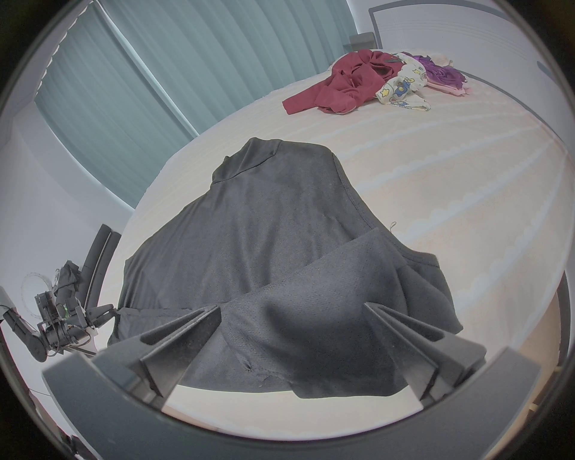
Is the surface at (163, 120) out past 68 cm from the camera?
yes
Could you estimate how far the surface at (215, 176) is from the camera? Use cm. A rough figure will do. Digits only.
30
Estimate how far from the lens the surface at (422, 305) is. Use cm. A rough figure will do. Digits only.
9
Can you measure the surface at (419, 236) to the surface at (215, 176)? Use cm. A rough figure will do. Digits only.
36
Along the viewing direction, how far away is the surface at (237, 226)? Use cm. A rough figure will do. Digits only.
22
